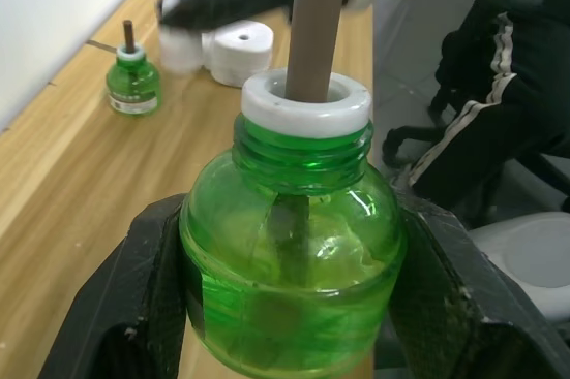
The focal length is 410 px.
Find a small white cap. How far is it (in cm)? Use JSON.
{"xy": [343, 116], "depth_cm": 6.4}
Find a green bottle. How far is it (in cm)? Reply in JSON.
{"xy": [293, 231], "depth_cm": 6.8}
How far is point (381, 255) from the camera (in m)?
0.07
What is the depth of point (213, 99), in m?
0.36
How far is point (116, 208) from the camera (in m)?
0.28
